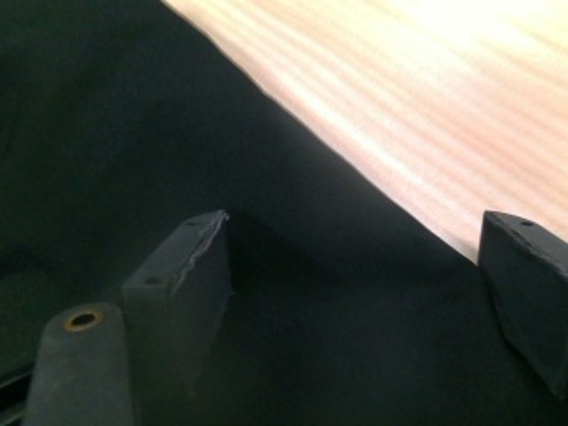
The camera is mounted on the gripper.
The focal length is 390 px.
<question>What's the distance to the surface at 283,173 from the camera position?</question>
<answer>131 millimetres.</answer>
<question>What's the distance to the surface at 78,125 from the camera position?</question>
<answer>176 millimetres.</answer>
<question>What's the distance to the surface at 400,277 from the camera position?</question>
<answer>97 millimetres.</answer>
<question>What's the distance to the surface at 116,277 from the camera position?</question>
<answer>131 millimetres.</answer>
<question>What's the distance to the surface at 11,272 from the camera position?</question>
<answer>145 millimetres.</answer>
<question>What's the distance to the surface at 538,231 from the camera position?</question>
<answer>79 millimetres.</answer>
